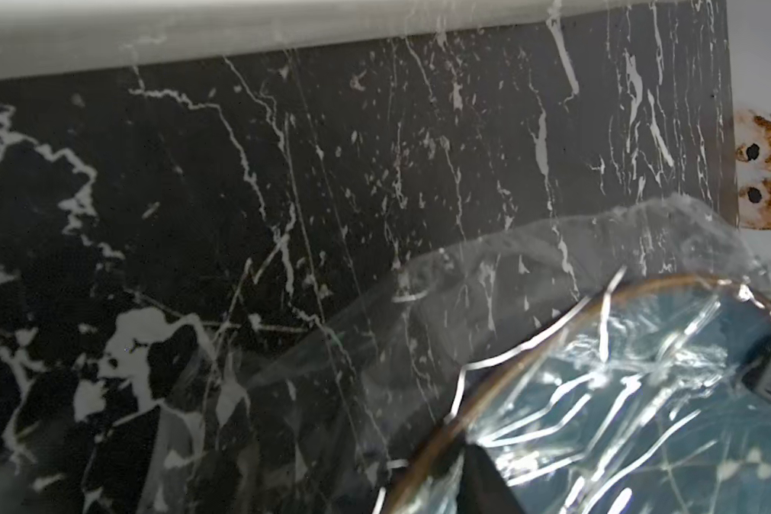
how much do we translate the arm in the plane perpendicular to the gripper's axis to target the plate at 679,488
Move 9.4 cm to the right and 5.7 cm down to align with the plate at 679,488.
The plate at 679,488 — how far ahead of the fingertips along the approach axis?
The plate at 679,488 is 3.5 cm ahead.
